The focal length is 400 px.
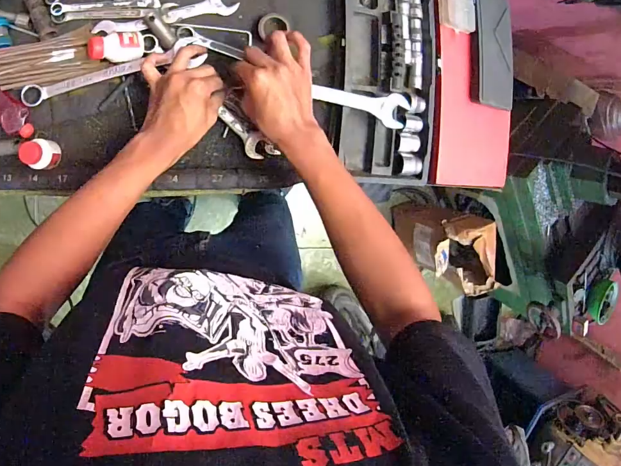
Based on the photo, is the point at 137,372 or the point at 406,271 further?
the point at 406,271

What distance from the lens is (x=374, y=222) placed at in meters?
0.414

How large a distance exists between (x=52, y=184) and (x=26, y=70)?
161 mm

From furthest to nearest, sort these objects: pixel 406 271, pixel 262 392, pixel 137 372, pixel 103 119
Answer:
1. pixel 103 119
2. pixel 406 271
3. pixel 262 392
4. pixel 137 372

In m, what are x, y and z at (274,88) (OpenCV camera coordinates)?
(-0.035, -0.158, 0.416)

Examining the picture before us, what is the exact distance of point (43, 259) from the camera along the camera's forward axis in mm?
296

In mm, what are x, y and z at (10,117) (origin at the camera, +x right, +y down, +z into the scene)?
(-379, -148, 386)

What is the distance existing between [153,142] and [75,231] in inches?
5.40

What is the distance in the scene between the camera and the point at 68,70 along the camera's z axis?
405 millimetres

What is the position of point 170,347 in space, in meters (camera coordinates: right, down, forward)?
(-0.085, 0.074, 0.231)

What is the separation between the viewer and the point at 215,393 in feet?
0.703

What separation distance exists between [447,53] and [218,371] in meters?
0.565

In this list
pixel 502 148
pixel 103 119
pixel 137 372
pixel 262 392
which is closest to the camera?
pixel 137 372

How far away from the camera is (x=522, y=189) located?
41.87 inches

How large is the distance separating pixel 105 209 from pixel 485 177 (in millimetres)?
596

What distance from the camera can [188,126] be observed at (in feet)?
1.377

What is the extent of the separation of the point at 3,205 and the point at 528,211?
168.2cm

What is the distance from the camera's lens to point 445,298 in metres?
1.688

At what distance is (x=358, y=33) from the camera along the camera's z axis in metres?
0.516

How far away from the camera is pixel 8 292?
275 millimetres

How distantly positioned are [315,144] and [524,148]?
0.939m

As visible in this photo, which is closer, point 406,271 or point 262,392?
point 262,392
